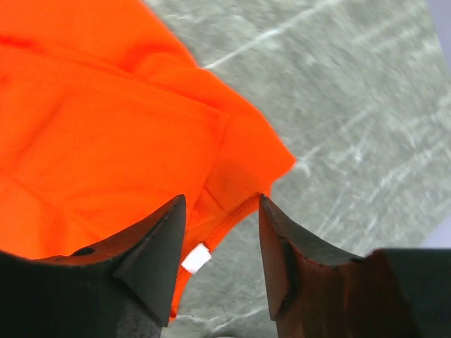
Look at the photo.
(1) Determine the length of the white label near (199, 255). Give it in cm.
Solution: 3 cm
(2) In this picture, how far from the camera is the orange fabric near (116, 126)? Give it in cm.
Solution: 19 cm
(3) So how far is the white label near (199, 255) from the orange fabric near (116, 126)? Give it in cm.
Solution: 13 cm
(4) Estimate the distance between the camera and the white label near (199, 255). Give it in cm.
Solution: 25 cm
